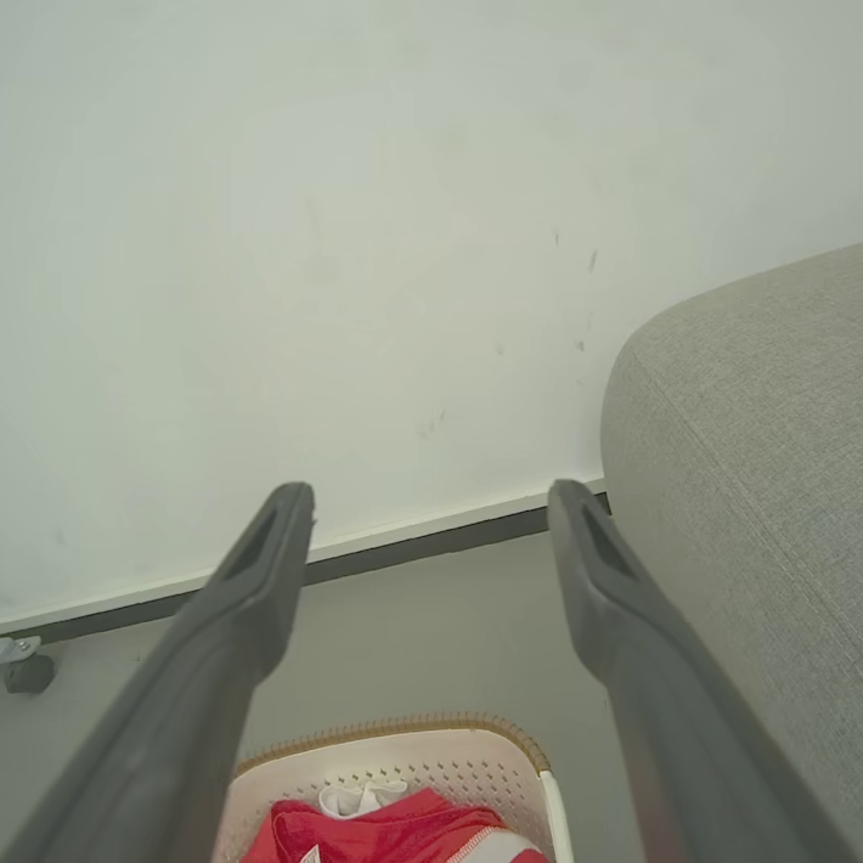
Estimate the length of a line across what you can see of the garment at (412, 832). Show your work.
Physical size ≈ 20.9 cm
Opposite edges: (259, 832), (511, 832)
Apparent size = 511 - 259 = 252 px
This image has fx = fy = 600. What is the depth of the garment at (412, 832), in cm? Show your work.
Distance from the camera = focal length · physical size / apparent size = 600 · 20.9 / 252 = 49.8 cm
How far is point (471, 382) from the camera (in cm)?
74.2
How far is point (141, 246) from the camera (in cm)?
64.3
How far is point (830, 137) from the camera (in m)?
0.586
